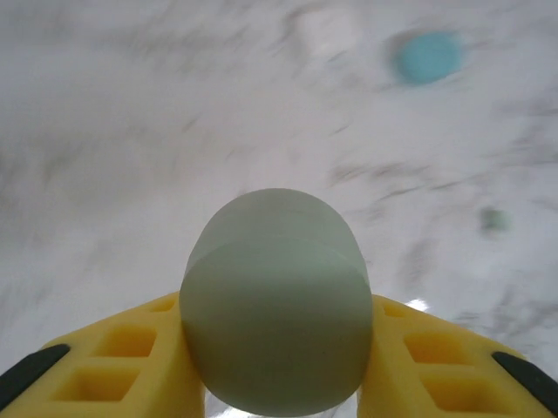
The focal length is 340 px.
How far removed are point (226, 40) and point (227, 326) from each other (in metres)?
0.276

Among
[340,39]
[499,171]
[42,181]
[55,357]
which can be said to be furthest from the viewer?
[499,171]

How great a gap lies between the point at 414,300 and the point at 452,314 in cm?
4.0

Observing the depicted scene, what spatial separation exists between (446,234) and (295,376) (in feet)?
0.925

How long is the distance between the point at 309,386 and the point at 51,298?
23.1 cm

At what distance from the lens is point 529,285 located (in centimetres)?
32.2

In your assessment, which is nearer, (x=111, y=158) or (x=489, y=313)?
(x=111, y=158)

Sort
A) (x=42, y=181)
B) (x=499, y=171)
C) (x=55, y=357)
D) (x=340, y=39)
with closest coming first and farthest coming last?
1. (x=55, y=357)
2. (x=42, y=181)
3. (x=340, y=39)
4. (x=499, y=171)

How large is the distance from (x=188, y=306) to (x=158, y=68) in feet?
0.830

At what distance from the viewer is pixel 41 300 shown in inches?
9.12

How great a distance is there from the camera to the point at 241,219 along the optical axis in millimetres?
72

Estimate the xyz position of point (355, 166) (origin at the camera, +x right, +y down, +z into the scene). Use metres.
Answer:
(0.068, -0.036, 0.297)

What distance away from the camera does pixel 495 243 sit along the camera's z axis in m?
0.319

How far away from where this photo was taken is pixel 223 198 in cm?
26.9

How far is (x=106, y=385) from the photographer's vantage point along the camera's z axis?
0.054 meters

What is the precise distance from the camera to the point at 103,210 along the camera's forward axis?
248 mm

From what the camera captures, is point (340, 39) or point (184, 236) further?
point (340, 39)

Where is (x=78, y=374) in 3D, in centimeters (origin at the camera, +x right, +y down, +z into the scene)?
(-3.1, 2.6, 5.3)

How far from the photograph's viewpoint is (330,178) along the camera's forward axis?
0.953 ft

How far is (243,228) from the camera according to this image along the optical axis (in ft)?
0.222

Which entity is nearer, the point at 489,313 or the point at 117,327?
the point at 117,327

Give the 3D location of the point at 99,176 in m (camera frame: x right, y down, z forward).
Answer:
(-0.131, -0.024, 0.250)

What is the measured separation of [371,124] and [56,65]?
0.259 metres
